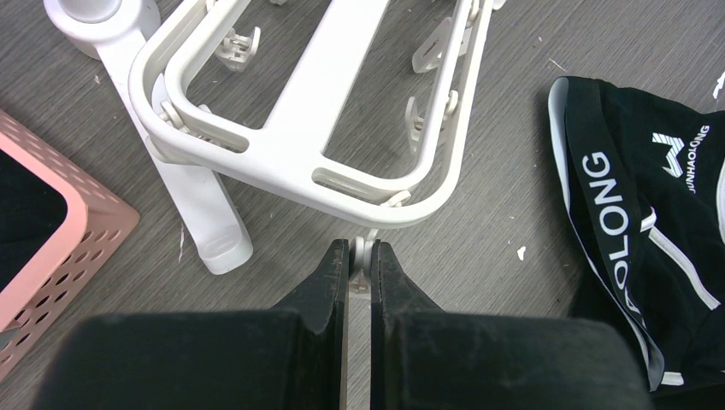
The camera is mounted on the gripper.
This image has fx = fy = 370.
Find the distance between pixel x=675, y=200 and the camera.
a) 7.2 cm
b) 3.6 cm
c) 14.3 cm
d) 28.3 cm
d
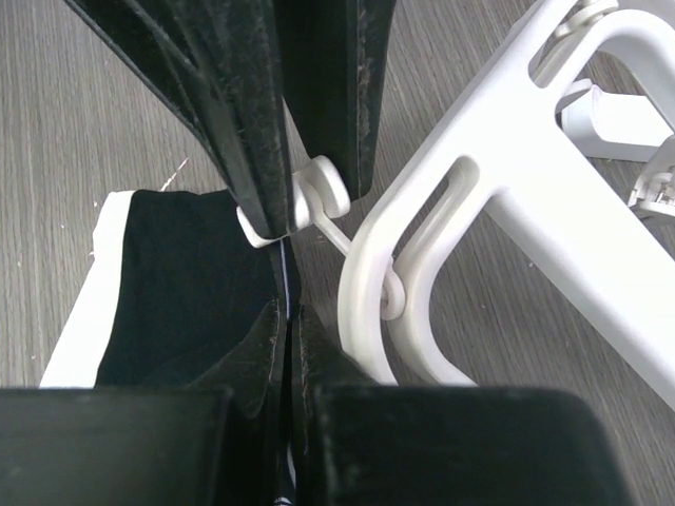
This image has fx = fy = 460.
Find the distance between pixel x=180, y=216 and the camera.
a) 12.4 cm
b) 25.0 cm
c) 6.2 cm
b
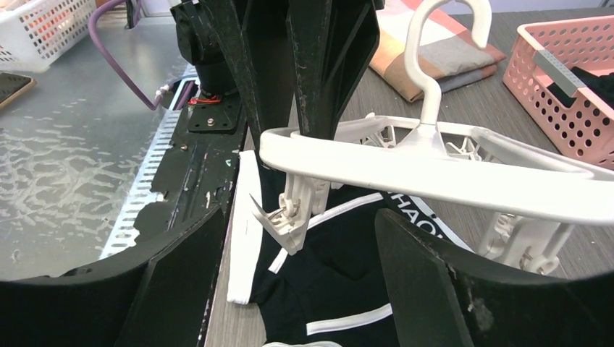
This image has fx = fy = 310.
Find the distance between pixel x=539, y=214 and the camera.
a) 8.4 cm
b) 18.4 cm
a
